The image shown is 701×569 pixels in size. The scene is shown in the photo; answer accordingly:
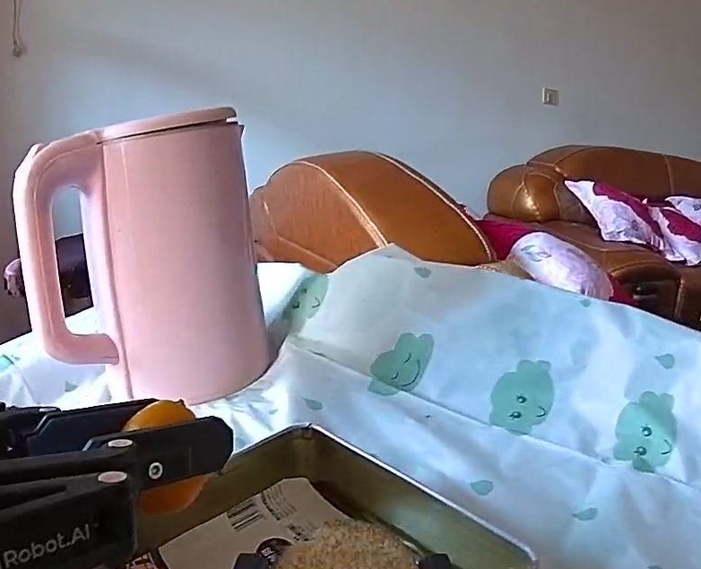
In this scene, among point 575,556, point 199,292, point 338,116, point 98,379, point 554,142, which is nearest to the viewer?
point 575,556

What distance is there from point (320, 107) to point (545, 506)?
233.5cm

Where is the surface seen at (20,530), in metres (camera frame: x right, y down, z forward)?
(-0.063, 0.043, 0.082)

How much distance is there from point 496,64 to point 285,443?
274.2 cm

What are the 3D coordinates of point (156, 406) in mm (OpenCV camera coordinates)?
(-68, 41, 182)

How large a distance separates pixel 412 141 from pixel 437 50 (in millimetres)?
484

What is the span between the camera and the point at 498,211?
2.627 meters

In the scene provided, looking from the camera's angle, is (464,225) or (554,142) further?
(554,142)

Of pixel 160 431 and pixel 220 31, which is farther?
pixel 220 31

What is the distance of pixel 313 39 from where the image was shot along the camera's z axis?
230.7 cm

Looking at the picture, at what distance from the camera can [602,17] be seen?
2.700m

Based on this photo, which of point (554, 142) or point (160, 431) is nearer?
point (160, 431)

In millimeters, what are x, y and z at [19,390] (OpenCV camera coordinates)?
(-279, 74, 398)

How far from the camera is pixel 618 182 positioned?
2.612m

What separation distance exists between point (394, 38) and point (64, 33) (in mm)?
1442

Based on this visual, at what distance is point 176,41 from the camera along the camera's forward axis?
6.949 ft

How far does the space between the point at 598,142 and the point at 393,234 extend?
221.3 centimetres

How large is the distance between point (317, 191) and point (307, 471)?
4.105 ft

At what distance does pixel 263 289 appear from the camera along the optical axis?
21.29 inches

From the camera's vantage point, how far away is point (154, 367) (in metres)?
0.387

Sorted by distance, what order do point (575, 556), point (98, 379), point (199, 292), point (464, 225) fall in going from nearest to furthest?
1. point (575, 556)
2. point (199, 292)
3. point (98, 379)
4. point (464, 225)

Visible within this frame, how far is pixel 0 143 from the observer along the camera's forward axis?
1943 mm

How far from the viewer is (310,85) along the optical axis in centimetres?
236.1
